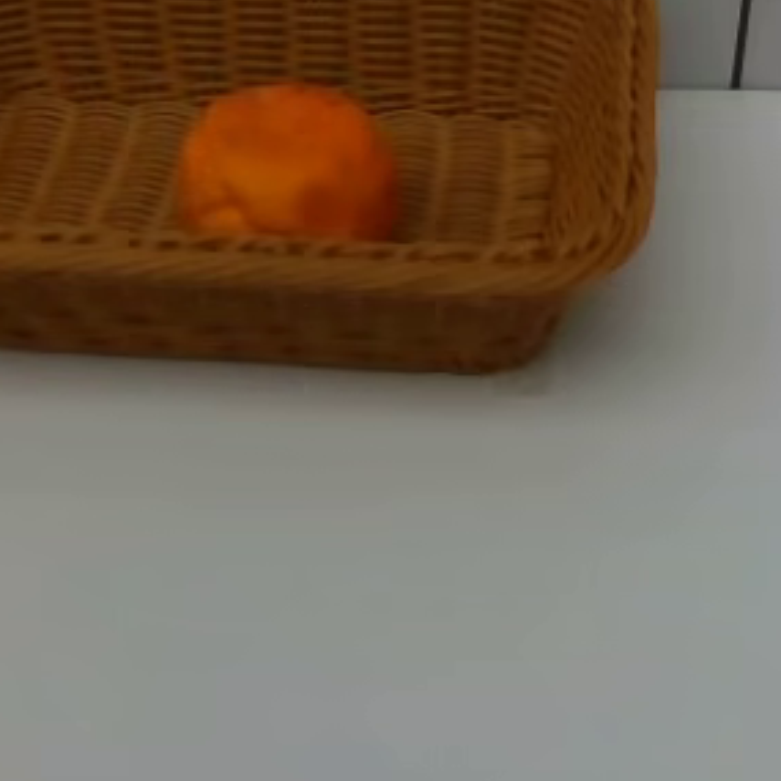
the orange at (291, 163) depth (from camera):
532 mm
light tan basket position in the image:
(174, 308)
